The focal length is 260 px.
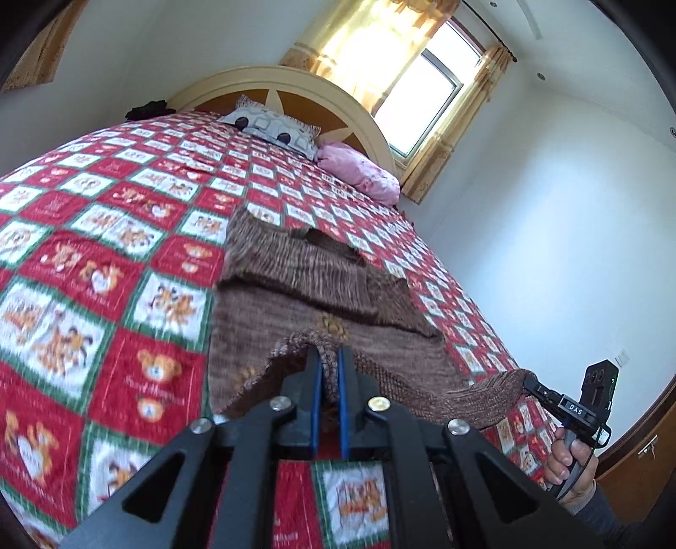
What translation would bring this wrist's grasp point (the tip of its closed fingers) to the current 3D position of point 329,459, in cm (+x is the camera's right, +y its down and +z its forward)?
(0.0, 11.4, 5.7)

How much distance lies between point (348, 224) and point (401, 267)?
0.690 ft

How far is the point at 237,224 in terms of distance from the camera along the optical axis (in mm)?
381

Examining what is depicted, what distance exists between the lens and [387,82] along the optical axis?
1378mm

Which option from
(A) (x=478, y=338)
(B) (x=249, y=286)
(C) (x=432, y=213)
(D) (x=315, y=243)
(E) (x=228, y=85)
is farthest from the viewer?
(C) (x=432, y=213)

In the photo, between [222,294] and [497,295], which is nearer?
[222,294]

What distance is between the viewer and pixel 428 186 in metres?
1.891

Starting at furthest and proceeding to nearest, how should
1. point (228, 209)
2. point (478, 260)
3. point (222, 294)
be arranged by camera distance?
point (478, 260) > point (228, 209) > point (222, 294)

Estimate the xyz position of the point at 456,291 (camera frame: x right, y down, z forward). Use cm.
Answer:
(47.8, 1.6, 89.6)

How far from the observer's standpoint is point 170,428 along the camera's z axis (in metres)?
0.141

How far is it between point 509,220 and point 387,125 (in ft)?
4.028

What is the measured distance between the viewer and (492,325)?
5.188 ft

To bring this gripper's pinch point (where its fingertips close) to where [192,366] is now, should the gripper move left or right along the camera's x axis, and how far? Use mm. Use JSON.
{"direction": "left", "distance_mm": 119}

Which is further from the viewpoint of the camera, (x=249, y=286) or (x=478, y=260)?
(x=478, y=260)

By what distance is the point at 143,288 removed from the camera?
217 millimetres

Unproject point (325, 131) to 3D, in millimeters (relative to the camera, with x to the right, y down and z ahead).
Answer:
(-31, -1067, 1541)

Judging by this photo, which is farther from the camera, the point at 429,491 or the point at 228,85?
the point at 228,85

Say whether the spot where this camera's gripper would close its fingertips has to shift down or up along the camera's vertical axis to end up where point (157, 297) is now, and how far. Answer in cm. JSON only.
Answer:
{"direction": "up", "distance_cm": 2.4}

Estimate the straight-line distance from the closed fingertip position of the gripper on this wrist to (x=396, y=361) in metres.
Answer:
0.253

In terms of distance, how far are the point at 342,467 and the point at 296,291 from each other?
8.90 inches

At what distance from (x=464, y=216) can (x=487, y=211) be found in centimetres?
24.7

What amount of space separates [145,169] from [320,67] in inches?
60.78

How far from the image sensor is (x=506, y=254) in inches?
64.17

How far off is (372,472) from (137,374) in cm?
22.2

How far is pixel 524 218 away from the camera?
152.3cm

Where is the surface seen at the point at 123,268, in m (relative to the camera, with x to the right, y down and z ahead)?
(-0.224, -0.020, 0.214)

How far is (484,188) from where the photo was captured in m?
1.916
